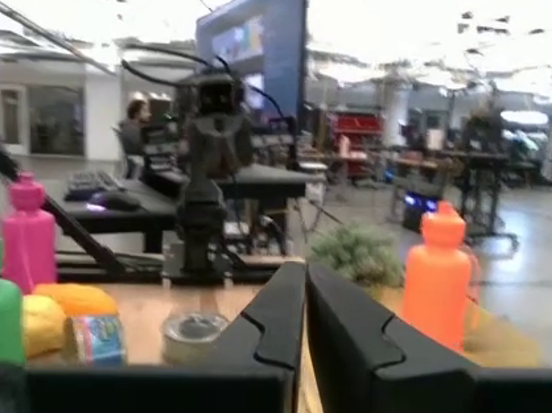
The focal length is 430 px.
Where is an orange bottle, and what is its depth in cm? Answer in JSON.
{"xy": [437, 280], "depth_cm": 50.7}
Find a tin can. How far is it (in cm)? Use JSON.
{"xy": [94, 342], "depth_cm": 40.4}
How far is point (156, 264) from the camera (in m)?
0.793
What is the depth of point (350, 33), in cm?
540.7
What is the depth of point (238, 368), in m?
0.036
